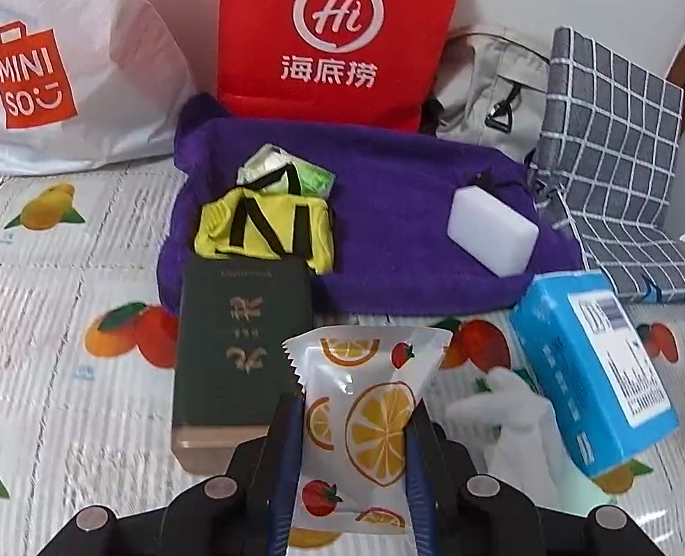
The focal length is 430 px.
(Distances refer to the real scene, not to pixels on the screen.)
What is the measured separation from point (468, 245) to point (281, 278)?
0.641 ft

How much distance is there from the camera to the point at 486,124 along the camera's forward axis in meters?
0.46

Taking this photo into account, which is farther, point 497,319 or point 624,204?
point 624,204

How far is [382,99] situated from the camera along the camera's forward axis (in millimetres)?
432

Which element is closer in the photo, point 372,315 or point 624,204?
point 372,315

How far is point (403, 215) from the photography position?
40.7 centimetres

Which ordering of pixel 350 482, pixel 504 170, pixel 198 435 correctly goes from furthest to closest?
pixel 504 170, pixel 198 435, pixel 350 482

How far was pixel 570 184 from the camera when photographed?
43.8 centimetres

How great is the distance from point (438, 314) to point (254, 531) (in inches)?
11.46

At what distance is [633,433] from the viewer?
0.23 metres

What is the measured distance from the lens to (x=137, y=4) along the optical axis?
0.28m

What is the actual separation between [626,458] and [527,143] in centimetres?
37.2

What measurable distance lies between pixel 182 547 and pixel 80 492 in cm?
21.5

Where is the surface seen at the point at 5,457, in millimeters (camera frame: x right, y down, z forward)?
(-223, 115, 199)

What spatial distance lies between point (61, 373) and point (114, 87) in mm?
234

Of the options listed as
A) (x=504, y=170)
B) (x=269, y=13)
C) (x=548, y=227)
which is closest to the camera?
(x=269, y=13)

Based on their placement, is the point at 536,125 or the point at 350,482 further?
the point at 536,125

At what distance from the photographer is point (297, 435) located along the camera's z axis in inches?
4.07

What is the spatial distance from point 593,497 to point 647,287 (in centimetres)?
26.6

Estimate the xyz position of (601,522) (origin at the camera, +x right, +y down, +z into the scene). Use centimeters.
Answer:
(4.8, 4.4, 5.9)

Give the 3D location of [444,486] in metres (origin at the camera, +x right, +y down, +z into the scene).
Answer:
(0.020, 0.041, 0.076)

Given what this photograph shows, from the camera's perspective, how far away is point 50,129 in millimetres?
304

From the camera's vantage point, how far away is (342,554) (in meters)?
0.21
